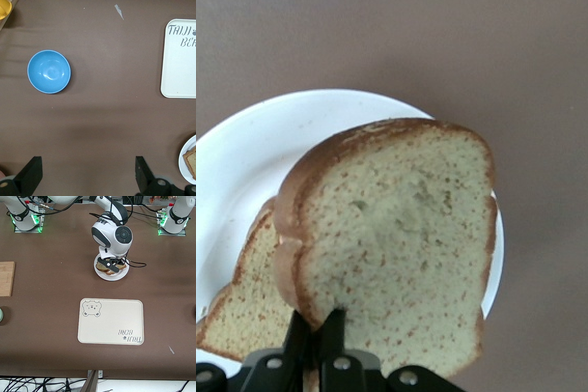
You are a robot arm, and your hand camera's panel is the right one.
The range from the camera to the surface at (452, 370) is 0.189 m.
The distance between the lens and the darker bread slice seen at (253, 301) is 0.245 m.
The plate seen at (211, 219) lies at a distance from the surface at (259, 228) of about 0.031 m.
The camera sees the surface at (259, 228) at a depth of 0.236 m.
Along the camera's viewing axis, the surface at (197, 244) is 0.233 m out.
In camera coordinates, the plate seen at (211, 219) has a depth of 0.234 m.
Measured from the camera, the closer of the surface at (334, 31) and the surface at (404, 220) is the surface at (404, 220).
